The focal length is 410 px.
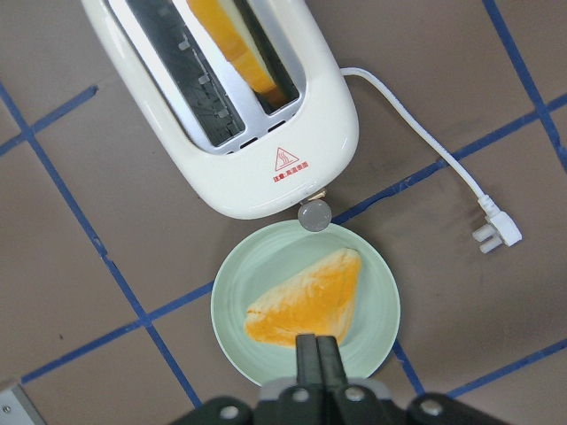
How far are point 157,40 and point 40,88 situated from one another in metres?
0.228

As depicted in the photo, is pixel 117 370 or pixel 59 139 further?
pixel 117 370

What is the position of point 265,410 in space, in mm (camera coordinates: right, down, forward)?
(-6, 55, 113)

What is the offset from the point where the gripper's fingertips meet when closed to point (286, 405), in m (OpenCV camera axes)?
(-0.011, -0.008, -0.051)

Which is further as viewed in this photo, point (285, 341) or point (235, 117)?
point (285, 341)

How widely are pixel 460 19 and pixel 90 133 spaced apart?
1.299ft

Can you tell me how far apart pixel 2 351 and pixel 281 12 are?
509mm

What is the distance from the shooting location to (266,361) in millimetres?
457

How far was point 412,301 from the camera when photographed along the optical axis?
0.446 meters

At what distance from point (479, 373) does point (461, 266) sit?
0.126 meters

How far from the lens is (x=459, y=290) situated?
44.1 cm

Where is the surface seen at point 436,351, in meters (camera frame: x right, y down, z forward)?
(0.164, 0.158, 0.454)

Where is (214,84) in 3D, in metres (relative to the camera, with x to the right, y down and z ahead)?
(-0.060, -0.101, 0.331)

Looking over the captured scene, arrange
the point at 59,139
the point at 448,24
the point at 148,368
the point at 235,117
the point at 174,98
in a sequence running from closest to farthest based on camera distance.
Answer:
the point at 174,98 → the point at 235,117 → the point at 448,24 → the point at 59,139 → the point at 148,368

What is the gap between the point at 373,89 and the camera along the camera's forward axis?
1.353 feet

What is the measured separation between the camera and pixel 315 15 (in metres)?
0.406

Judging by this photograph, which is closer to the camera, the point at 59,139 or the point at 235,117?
the point at 235,117

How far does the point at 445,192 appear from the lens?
42.4 centimetres

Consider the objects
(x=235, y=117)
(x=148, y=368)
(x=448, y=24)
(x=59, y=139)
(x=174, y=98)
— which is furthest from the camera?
(x=148, y=368)

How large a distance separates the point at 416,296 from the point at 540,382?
0.562ft

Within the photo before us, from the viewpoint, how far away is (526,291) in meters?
0.435

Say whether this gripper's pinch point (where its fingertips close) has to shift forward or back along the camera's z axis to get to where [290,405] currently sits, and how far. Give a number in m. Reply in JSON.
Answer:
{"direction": "back", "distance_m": 0.051}

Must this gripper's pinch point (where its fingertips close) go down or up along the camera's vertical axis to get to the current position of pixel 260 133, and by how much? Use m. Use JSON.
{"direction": "up", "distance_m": 0.112}

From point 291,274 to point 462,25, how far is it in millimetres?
304

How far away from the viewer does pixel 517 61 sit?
399 mm

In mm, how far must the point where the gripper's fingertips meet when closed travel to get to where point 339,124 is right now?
160

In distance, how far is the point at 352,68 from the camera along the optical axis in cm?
40.7
